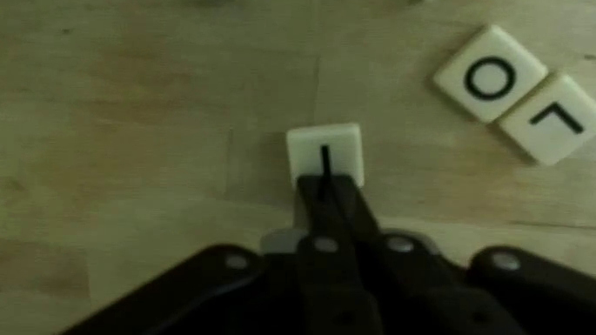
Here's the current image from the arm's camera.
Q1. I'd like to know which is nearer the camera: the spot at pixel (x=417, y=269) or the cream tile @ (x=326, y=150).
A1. The spot at pixel (x=417, y=269)

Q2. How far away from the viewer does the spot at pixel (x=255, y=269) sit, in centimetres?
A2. 11.9 cm

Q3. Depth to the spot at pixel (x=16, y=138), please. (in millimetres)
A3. 170 mm

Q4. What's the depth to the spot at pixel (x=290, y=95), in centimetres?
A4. 16.4 cm

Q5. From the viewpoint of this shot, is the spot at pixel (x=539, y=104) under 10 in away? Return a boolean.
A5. True

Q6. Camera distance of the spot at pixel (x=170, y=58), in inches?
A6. 6.2 in

